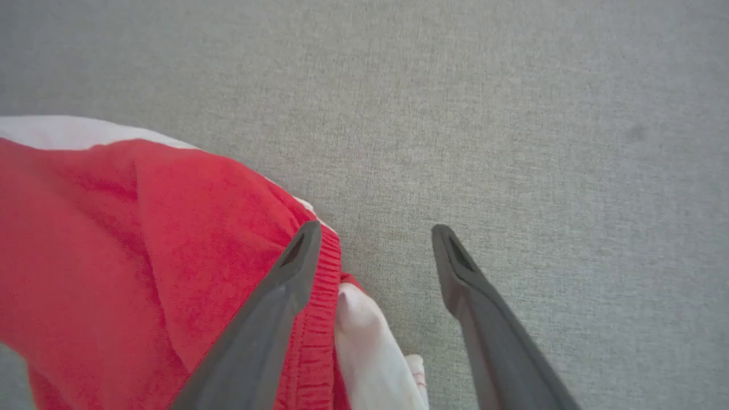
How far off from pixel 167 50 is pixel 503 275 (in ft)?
0.83

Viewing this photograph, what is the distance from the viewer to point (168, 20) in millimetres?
196

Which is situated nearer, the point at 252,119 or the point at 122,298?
the point at 122,298

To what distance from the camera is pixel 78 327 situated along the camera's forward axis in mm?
122

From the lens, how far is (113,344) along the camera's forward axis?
120 mm

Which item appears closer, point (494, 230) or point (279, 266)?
point (279, 266)

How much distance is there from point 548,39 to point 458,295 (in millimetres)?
186

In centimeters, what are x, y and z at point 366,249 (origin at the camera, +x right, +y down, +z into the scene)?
(0.1, 2.4, 14.6)

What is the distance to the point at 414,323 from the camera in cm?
13.8

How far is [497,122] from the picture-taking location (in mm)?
160

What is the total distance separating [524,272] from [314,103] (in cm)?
14.8

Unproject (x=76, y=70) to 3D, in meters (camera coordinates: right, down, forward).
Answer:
(-0.206, -0.095, 0.189)

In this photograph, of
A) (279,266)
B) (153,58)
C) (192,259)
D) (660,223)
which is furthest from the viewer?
(153,58)

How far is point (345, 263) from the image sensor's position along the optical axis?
14.5 cm

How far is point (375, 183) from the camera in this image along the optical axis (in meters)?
0.15

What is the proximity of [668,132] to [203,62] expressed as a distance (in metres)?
0.29

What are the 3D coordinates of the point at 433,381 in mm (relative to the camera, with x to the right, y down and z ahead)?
(33, 85, 133)

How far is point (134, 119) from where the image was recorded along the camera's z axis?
0.569ft

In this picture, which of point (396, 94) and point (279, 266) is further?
point (396, 94)

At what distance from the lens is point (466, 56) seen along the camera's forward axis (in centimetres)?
17.3

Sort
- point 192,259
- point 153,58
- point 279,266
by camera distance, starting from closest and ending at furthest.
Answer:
1. point 279,266
2. point 192,259
3. point 153,58

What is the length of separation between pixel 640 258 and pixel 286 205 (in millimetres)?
179

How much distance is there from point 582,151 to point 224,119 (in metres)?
0.21
